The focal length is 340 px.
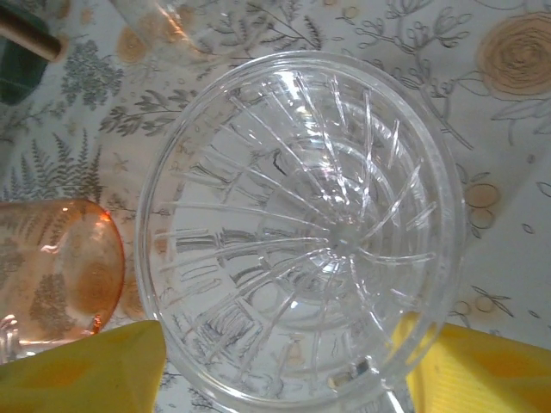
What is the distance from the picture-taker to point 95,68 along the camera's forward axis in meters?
0.28

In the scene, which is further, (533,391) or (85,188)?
(85,188)

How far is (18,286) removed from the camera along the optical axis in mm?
289

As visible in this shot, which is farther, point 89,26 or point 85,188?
point 89,26

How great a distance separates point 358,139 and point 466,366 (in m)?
0.13

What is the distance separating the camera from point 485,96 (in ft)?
0.50

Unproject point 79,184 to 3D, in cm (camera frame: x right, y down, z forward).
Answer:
(-16.1, -1.8, 27.0)

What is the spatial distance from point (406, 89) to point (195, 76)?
0.462ft

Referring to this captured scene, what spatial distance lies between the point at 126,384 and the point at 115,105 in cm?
24.4

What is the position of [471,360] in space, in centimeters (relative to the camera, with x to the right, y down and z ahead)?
(3.9, 3.1, 6.7)

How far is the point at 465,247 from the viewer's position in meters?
0.15

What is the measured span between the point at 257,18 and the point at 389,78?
0.10 metres

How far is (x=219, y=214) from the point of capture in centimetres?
20.7

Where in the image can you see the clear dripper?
(301, 232)

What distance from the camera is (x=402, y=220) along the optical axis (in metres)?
0.16

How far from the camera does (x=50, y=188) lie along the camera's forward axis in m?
0.29

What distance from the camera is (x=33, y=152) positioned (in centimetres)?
30.6

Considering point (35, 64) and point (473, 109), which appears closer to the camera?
point (473, 109)
